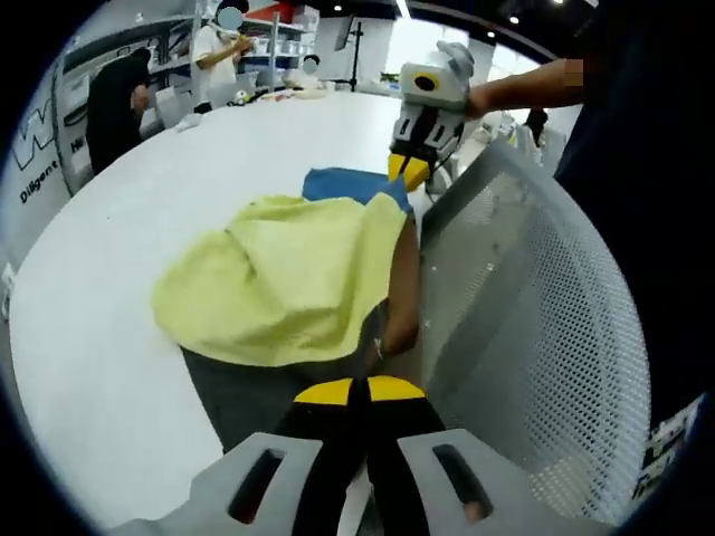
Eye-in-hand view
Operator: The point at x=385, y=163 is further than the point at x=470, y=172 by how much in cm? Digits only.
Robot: 18.1
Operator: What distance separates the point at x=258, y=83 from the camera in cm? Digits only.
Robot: 246.4
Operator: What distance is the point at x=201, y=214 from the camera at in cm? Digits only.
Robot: 29.0
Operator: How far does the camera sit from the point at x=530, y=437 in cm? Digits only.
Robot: 9.0
